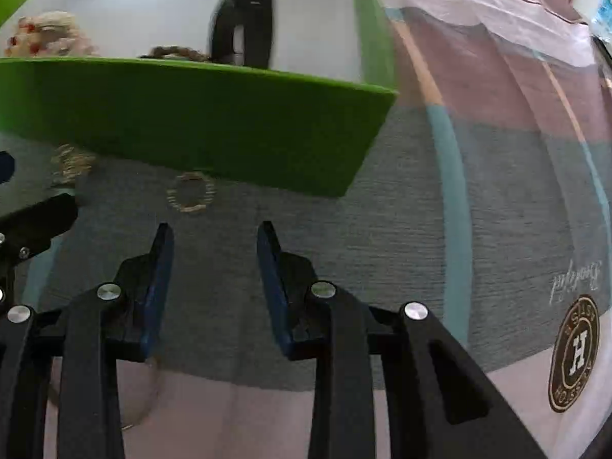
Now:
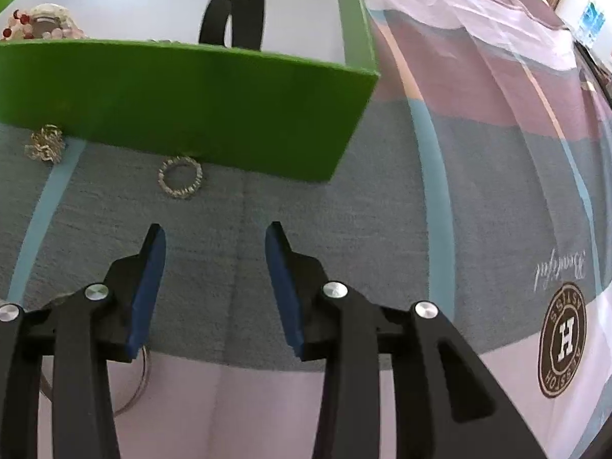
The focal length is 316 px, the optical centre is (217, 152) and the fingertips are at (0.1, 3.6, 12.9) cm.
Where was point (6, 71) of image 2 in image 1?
[14, 84]
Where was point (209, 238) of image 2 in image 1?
[220, 255]
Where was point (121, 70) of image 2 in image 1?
[129, 86]
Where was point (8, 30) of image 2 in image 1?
[14, 39]
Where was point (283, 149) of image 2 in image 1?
[298, 165]
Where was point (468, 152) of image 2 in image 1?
[488, 159]
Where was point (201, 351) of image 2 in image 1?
[211, 369]
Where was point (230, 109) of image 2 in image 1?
[242, 126]
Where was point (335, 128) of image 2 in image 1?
[353, 145]
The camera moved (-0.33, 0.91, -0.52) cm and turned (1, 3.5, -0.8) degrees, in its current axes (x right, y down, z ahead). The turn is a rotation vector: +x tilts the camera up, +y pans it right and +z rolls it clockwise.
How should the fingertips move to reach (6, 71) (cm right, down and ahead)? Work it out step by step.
Match in image 1: (14, 84)
Lens distortion: too large to triangulate
Estimated depth ≈ 12.9 cm
Right of the camera ≈ -10.6 cm
Down from the camera ≈ -4.1 cm
From the fingertips = (right, down, depth) - fingertips = (-10.6, -4.1, 12.9) - (0.1, 3.6, 12.9) = (-10.7, -7.7, 0.0) cm
Between the fingers? no
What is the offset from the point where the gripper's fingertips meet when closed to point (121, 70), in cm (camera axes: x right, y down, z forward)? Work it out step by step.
Match in image 1: (129, 86)
Lens distortion: too large to triangulate
Estimated depth ≈ 11.4 cm
Right of the camera ≈ -3.7 cm
Down from the camera ≈ -3.2 cm
From the fingertips = (right, down, depth) - fingertips = (-3.7, -3.2, 11.4) - (0.1, 3.6, 12.9) = (-3.8, -6.8, -1.5) cm
Between the fingers? no
